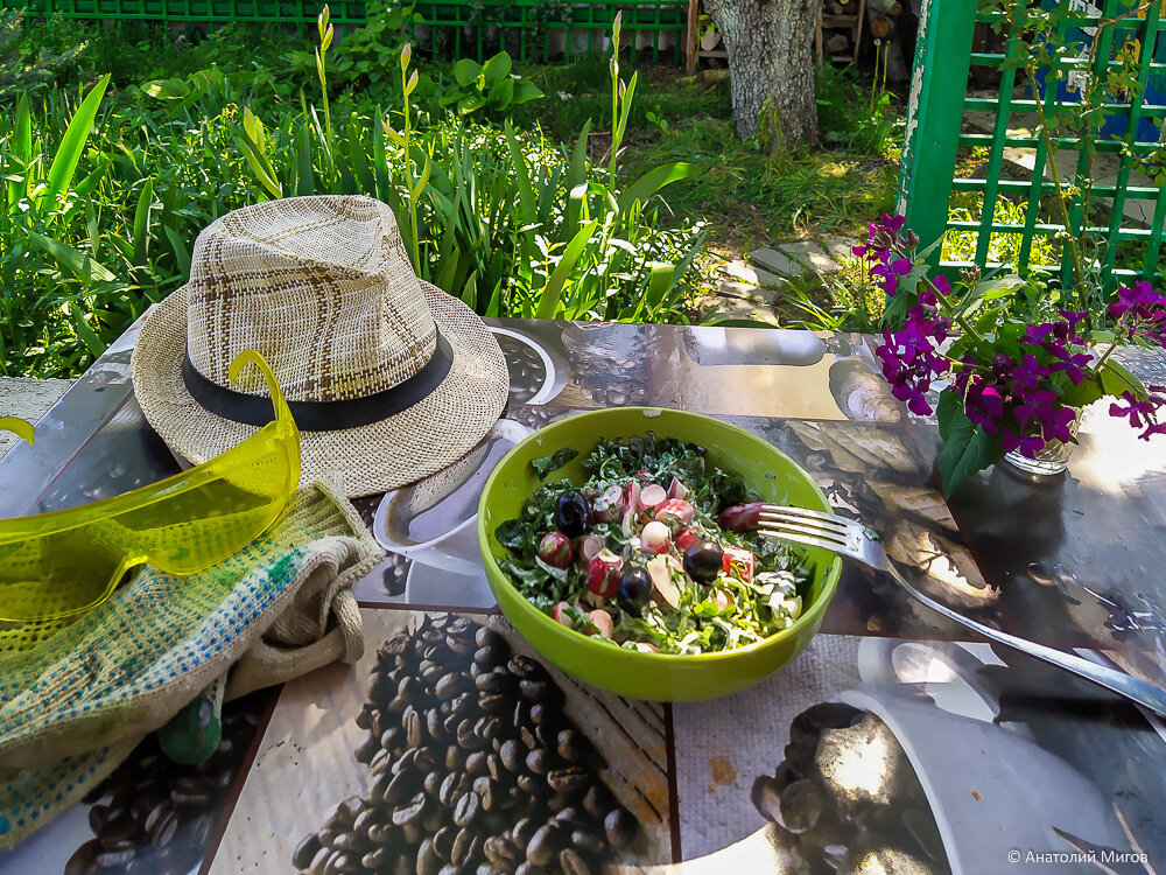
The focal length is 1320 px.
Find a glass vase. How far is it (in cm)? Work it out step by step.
Location: (1046, 454)
Opposite edges: (1020, 470), (1080, 424)
Size in pixels = sqrt((1080 - 1020)^2 + (470 - 424)^2) = 76 px
Physical size: about 5.1 cm
Distance = focal length * physical size / size in pixels = 1320 * 5.1 / 76 = 88.6 cm
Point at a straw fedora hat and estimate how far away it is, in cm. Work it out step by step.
Location: (320, 347)
Opposite edges: (159, 305), (505, 396)
Size in pixels = sqrt((505 - 159)^2 + (396 - 305)^2) = 358 px
Physical size: about 24.3 cm
Distance = focal length * physical size / size in pixels = 1320 * 24.3 / 358 = 89.6 cm
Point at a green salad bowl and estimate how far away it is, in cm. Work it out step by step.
Location: (604, 652)
Opposite edges: (489, 481), (814, 631)
Size in pixels = sqrt((814 - 489)^2 + (631 - 481)^2) = 358 px
Physical size: about 19.6 cm
Distance = focal length * physical size / size in pixels = 1320 * 19.6 / 358 = 72.3 cm
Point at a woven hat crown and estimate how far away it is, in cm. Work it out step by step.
Location: (308, 299)
Opposite edges: (191, 278), (432, 320)
Size in pixels = sqrt((432 - 191)^2 + (320 - 278)^2) = 245 px
Physical size: about 16.5 cm
Distance = focal length * physical size / size in pixels = 1320 * 16.5 / 245 = 88.9 cm
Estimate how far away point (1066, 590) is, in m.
0.798
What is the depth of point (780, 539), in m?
0.759
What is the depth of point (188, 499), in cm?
72.8
